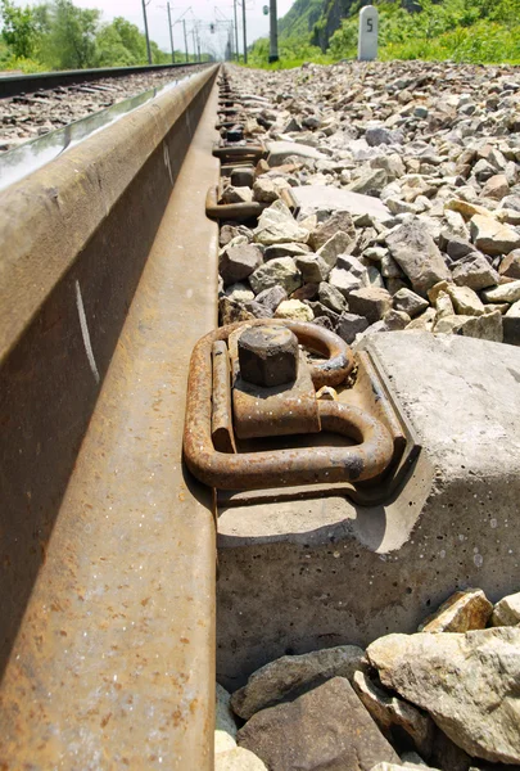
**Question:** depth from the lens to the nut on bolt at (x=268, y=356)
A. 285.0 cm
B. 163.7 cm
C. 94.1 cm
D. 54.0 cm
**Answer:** D.

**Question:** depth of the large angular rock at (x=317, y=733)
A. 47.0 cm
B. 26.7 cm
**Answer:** A.

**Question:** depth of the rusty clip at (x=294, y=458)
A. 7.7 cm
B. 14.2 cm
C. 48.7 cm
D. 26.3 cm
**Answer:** C.

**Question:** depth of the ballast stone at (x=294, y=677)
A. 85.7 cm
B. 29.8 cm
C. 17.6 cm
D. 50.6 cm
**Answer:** D.

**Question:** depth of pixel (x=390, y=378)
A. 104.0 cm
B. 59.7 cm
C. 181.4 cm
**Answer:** B.

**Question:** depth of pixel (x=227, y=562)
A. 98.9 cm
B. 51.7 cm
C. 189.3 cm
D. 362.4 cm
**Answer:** B.

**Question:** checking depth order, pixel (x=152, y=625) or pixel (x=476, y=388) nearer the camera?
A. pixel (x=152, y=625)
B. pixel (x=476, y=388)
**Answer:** A.

